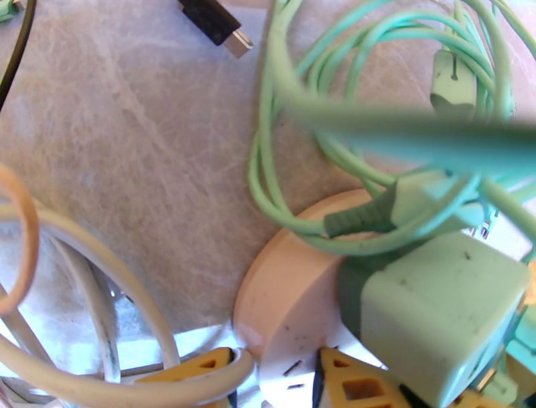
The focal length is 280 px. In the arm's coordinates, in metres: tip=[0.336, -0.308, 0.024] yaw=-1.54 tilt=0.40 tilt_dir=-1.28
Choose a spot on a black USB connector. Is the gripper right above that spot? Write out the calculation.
Black USB connector: at (211, 17)
Where the gripper would land: (276, 353)
Offset right in the image: about -0.015 m
Offset up in the image: about 0.104 m
Image right, in the arm's axes = (cos(yaw), sin(yaw)) = (cos(-1.54), sin(-1.54)) = (0.031, -1.000)
Image up, in the arm's axes = (-sin(yaw), cos(yaw)) = (1.000, 0.031)
Move = offset right * image right + offset up * image up = -0.015 * (0.031, -1.000) + 0.104 * (1.000, 0.031) = (0.104, 0.018) m
Target = tip + move = (0.336, -0.308) + (0.104, 0.018) = (0.440, -0.290) m
Distance to move = sqrt(0.104^2 + 0.018^2) = 0.106 m
Lined up (within 0.02 m)? 0.106 >= 0.02, so no
